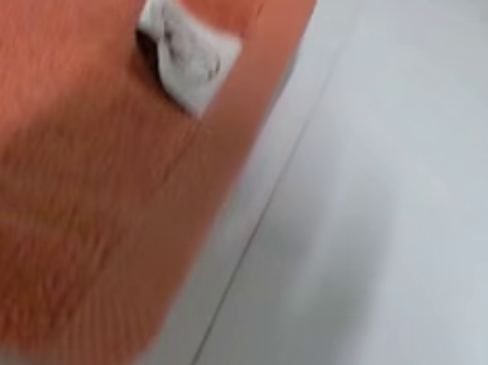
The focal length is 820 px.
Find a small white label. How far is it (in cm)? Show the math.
Pixel: (187, 50)
Edges: (137, 24), (223, 83)
Span in pixels = √((223 − 137)² + (83 − 24)²) = 104 px
Actual span ≈ 3.2 cm
Distance from the camera = focal length × actual span / span in pixels = 820 × 3.2 / 104 = 25.2 cm
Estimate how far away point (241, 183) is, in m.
0.236
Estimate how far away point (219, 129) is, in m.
0.242
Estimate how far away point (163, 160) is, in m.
0.220
